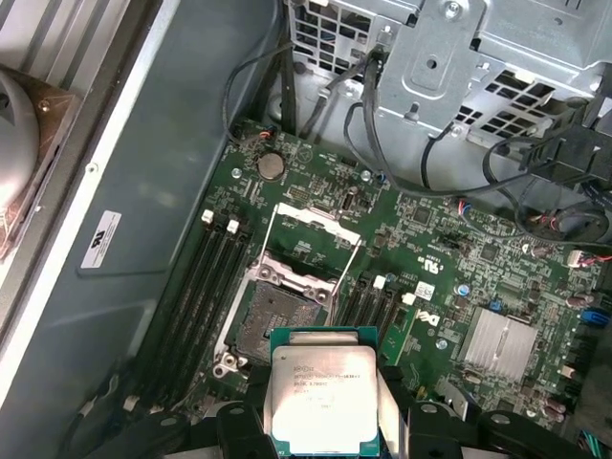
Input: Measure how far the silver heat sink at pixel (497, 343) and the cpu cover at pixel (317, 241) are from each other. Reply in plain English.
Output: My estimate is 152 mm.
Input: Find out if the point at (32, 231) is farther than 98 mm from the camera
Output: Yep
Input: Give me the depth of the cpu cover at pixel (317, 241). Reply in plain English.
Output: The camera is 294 mm from the cpu cover at pixel (317, 241).
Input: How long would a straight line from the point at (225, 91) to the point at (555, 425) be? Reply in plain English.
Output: They're about 340 mm apart.
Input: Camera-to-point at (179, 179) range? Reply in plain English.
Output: Maybe 247 mm.
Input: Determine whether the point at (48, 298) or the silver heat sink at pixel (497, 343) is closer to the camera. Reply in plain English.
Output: The point at (48, 298) is closer to the camera.
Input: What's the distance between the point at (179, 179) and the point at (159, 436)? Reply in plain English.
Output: I'd say 180 mm.
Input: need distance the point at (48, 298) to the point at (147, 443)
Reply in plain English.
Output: Best guess: 85 mm.
